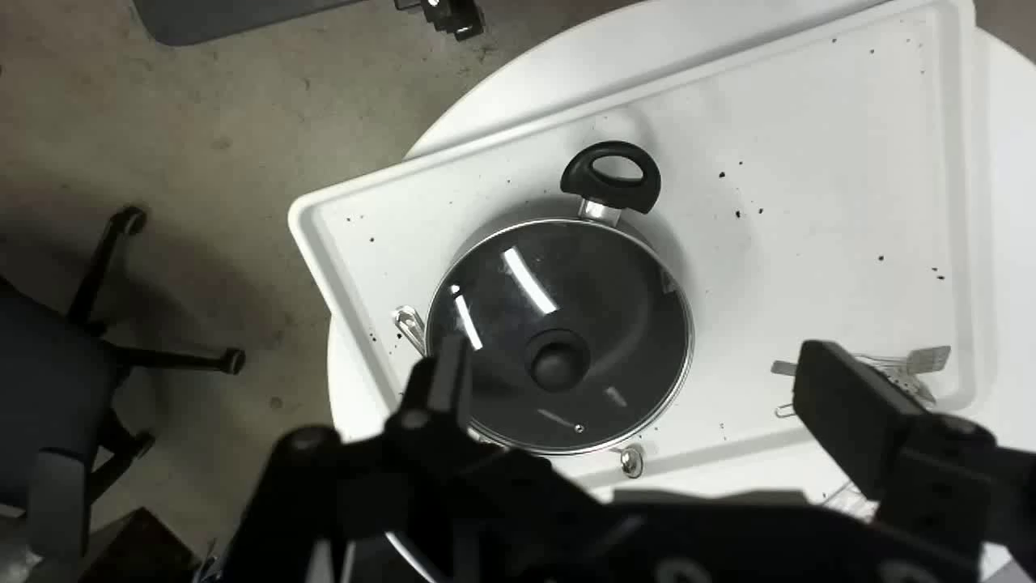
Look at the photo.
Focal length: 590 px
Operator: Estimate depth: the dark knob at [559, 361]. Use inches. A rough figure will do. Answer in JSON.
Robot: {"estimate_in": 20}
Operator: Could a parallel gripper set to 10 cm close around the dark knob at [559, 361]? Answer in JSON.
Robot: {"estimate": true}
